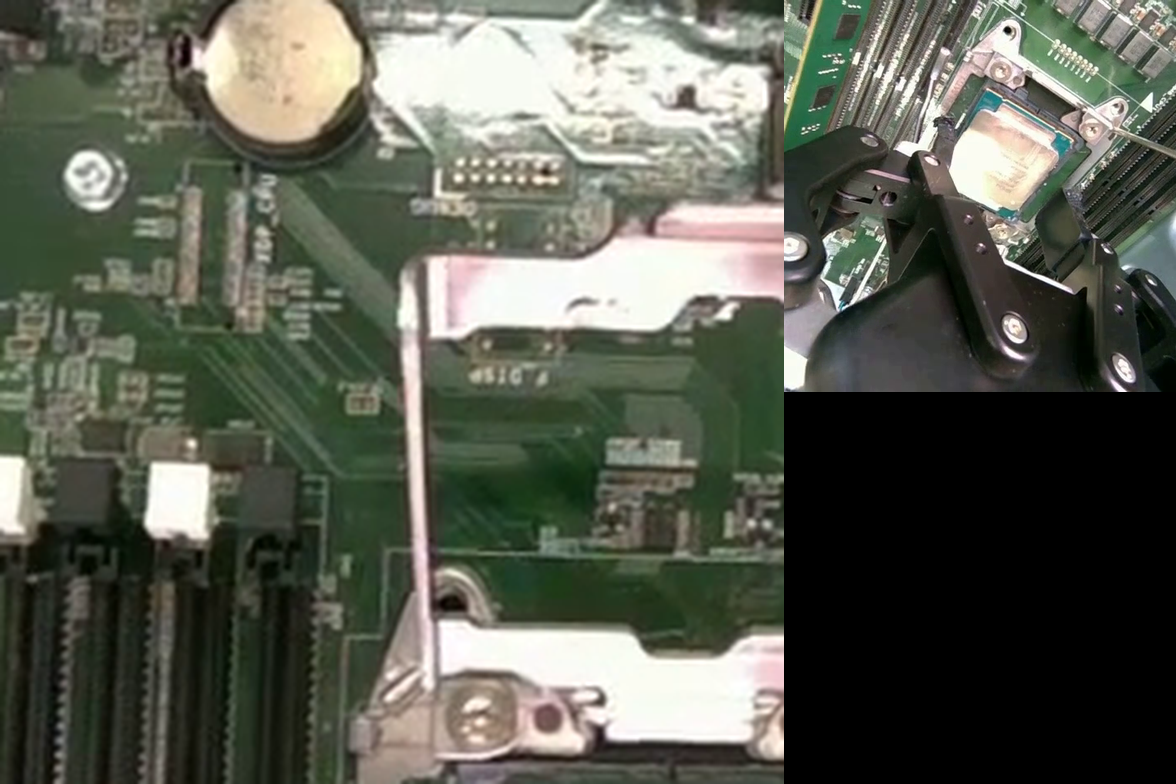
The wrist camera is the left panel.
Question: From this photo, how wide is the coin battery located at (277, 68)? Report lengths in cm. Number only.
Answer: 2.2

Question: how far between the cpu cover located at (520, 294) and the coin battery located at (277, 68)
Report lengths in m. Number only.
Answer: 0.041

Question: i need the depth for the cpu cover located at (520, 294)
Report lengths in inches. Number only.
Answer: 6.5

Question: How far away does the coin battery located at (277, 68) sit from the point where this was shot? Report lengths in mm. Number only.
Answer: 164

